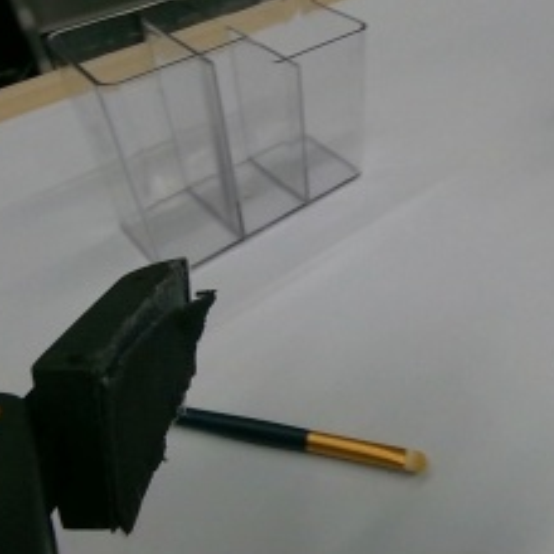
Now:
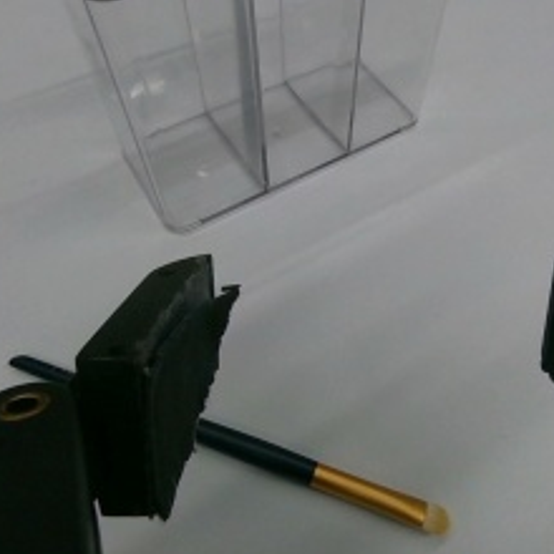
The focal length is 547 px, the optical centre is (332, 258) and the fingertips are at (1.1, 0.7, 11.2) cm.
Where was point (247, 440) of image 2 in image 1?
[243, 420]
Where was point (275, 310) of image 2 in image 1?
[260, 325]
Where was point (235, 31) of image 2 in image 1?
[206, 106]
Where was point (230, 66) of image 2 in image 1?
[205, 139]
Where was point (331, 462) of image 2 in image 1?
[321, 428]
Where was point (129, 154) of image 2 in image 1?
[128, 224]
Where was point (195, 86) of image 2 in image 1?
[178, 164]
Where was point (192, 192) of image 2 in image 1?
[181, 247]
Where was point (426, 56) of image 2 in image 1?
[359, 124]
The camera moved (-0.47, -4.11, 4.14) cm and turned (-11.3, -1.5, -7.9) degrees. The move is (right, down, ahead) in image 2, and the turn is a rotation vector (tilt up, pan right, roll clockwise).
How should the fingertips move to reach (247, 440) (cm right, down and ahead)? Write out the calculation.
In image 1: (243, 420)
Lens distortion: small
Corrected for the turn = (243, 420) rotated by (11.3, 1.5, 7.9) degrees = (247, 296)
Shift in y = 296 - 440 = -144 px
Pixels from centre = 296 - 258 = 38 px
Depth = (focal length × move down - pixels from centre × move ahead) / shift = (547 × (-4.11) - 38 × 4.14) / (-144) = (-2248.17 - 157.32) / (-144) = -2405.49 / (-144) = 16.7 cm
Right of the camera = (x - centre x) × depth / focal length = (247 - 332) × 16.7 / 547 = -2.6 cm
Down from the camera = (y - centre y) × depth / focal length = (440 - 258) × 16.7 / 547 = 5.6 cm
Offset = (right, down, depth) - fingertips = (-2.6, 5.6, 16.7) - (1.1, 0.7, 11.2) = (-3.7, 4.9, 5.5) cm
Between the fingers? no
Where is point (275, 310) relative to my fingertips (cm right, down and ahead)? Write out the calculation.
In image 1: (260, 325)
Lens distortion: small
Corrected for the turn = (260, 325) rotated by (11.3, 1.5, 7.9) degrees = (274, 208)
Shift in y = 208 - 310 = -102 px
Pixels from centre = 208 - 258 = -50 px
Depth = (focal length × move down - pixels from centre × move ahead) / shift = (547 × (-4.11) - (-50) × 4.14) / (-102) = (-2248.17 - (-207)) / (-102) = -2041.17 / (-102) = 20.0 cm
Right of the camera = (x - centre x) × depth / focal length = (275 - 332) × 20.0 / 547 = -2.1 cm
Down from the camera = (y - centre y) × depth / focal length = (310 - 258) × 20.0 / 547 = 1.9 cm
Offset = (right, down, depth) - fingertips = (-2.1, 1.9, 20.0) - (1.1, 0.7, 11.2) = (-3.2, 1.2, 8.8) cm
Between the fingers? no
